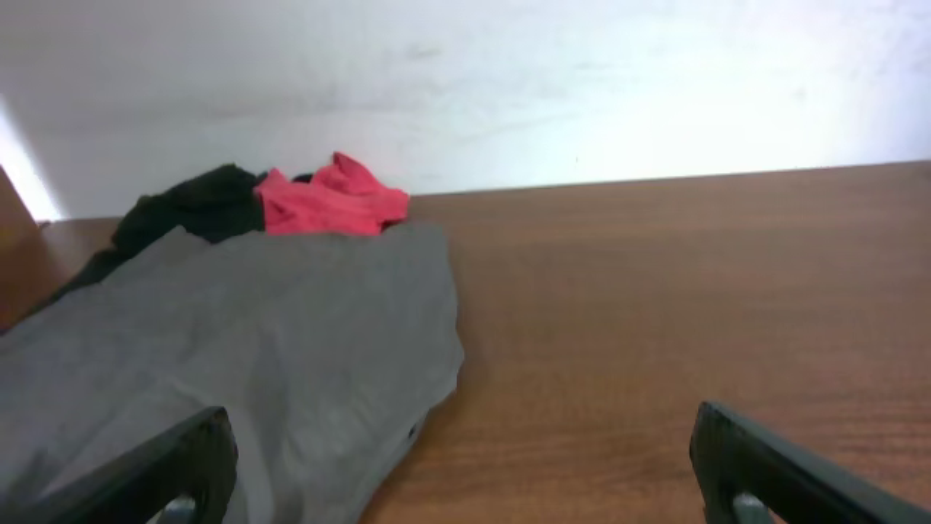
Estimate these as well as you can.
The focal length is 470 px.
Input: Do I correct left or right to get aligned with the grey garment at [285, 328]?
Options: right | left
Output: left
Input: Looking down the gripper's axis, how far ahead of the tips is the grey garment at [285, 328]?
Options: 8.1 inches | 15.8 inches | 2.1 inches | 4.2 inches
Output: 8.1 inches
